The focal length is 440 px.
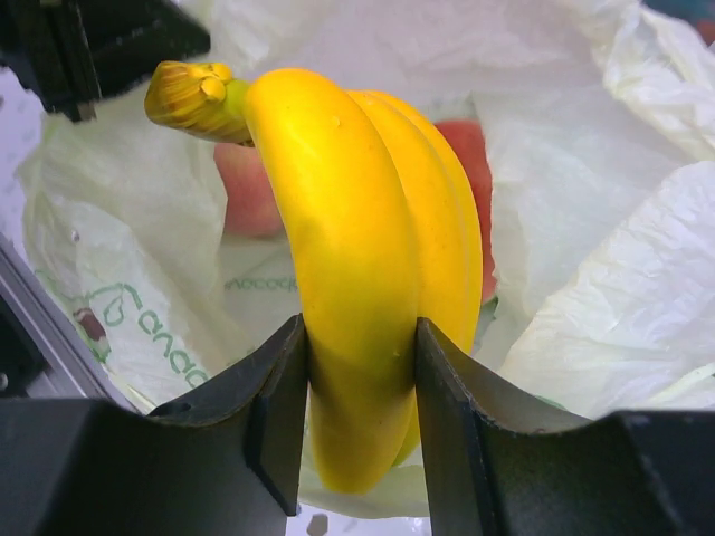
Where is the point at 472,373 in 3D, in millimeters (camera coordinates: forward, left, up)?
(94, -22, -21)

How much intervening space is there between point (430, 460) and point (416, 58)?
14.21 inches

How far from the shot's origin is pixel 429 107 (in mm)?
368

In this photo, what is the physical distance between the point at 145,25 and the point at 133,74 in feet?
0.080

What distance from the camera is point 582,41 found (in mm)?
346

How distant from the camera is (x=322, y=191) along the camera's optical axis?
4.63 inches

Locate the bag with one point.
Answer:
[592, 168]

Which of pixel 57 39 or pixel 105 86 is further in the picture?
pixel 105 86

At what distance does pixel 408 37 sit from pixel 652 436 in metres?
0.420

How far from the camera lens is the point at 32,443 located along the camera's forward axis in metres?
0.032

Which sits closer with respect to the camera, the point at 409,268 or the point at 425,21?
the point at 409,268

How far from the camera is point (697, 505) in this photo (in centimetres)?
2.9

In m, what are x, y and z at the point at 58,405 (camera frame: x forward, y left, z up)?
(0.034, 0.024, -0.010)

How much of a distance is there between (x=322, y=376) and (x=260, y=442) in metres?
0.055

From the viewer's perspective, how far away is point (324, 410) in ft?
0.446

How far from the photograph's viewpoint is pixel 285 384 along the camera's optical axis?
97 mm

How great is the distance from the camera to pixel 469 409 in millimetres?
73

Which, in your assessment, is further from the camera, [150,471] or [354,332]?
[354,332]
